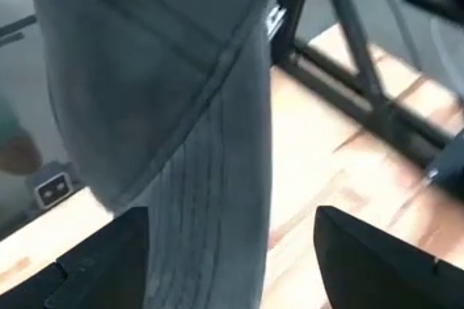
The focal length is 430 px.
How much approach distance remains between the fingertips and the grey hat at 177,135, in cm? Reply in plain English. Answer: To be level with the grey hat at 177,135, the gripper must still advance 3.6 cm.
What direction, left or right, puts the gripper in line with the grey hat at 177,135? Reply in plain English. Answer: Relative to my fingers, the grey hat at 177,135 is on my left.
